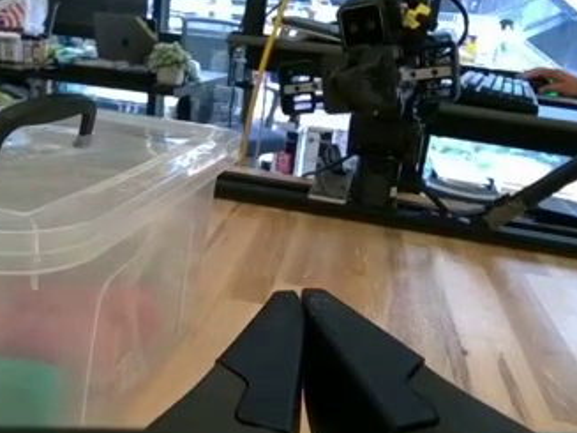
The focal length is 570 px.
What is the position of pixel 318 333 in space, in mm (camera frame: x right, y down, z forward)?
(4, 18, 87)

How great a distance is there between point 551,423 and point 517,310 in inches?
6.11

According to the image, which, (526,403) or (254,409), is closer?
(254,409)

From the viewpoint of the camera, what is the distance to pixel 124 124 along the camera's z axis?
0.432m

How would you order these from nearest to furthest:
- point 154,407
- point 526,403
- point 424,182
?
1. point 154,407
2. point 526,403
3. point 424,182

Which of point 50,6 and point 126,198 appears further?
point 50,6

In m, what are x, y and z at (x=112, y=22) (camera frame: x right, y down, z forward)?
(-0.731, -0.803, 2.296)

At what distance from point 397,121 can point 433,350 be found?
1.146 feet

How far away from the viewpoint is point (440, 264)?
1.999ft

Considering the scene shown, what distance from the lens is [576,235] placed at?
74.4 cm

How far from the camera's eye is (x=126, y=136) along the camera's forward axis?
0.427 meters

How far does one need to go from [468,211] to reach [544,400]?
36.7cm

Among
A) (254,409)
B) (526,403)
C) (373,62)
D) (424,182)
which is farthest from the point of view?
(424,182)

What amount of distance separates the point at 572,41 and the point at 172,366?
126.96 inches

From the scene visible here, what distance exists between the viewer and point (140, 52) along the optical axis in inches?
94.79

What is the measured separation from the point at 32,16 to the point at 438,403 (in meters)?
3.370

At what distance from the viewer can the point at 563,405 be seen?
406mm

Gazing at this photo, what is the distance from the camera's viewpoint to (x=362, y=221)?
0.719 metres

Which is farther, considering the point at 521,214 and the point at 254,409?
the point at 521,214

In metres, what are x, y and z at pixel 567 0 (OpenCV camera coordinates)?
(1.394, -1.086, 3.008)

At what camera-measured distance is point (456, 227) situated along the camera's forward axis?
714 millimetres

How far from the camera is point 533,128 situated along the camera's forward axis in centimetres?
141.3
